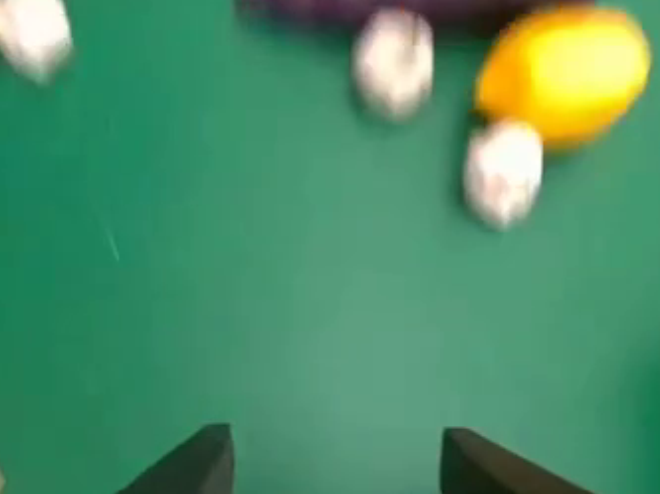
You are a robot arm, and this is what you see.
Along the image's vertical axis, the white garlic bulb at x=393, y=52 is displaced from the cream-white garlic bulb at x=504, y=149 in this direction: up.
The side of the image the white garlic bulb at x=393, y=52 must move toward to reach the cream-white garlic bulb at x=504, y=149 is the right.
